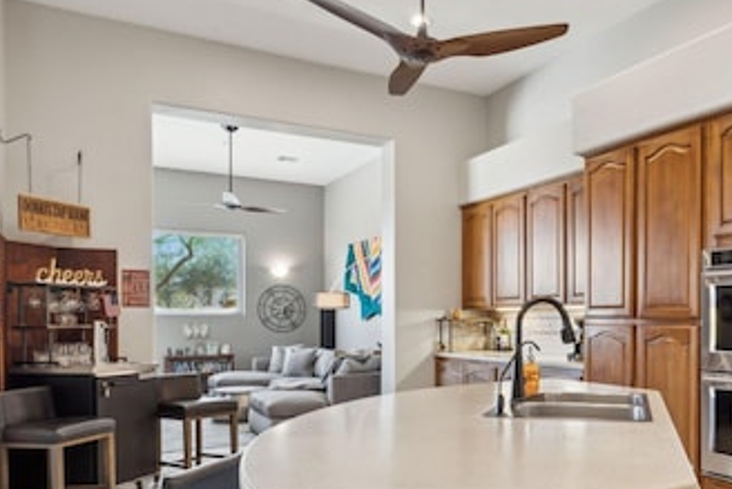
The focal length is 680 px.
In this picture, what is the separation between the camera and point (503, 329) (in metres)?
6.42

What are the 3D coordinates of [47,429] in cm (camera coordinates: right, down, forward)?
(-175, 107, 413)

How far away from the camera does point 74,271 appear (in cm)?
515

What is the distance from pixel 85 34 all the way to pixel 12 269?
1752 millimetres

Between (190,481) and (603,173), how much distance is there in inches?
134

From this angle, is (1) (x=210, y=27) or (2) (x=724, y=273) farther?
(1) (x=210, y=27)

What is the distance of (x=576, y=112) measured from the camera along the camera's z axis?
4502 mm

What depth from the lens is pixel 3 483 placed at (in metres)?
4.15

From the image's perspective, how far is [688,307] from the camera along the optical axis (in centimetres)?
355

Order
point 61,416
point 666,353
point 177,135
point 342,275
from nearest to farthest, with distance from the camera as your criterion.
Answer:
point 666,353
point 61,416
point 177,135
point 342,275

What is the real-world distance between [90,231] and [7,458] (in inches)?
64.6

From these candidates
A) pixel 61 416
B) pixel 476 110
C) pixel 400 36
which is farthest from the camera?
pixel 476 110

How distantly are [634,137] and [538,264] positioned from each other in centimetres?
162

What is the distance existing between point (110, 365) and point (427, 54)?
122 inches

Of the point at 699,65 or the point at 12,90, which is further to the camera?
the point at 12,90

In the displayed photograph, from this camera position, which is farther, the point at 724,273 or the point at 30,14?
the point at 30,14

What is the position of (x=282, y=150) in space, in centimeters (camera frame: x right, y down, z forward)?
(-95, -111, 903)

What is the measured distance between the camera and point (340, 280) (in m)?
10.4

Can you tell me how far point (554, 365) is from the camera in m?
4.88

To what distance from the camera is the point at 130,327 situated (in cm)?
539

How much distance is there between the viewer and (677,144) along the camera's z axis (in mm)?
3731

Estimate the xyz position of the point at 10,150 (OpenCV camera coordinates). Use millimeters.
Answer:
(-2269, -566, 5114)

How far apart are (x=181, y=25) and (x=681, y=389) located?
440 cm
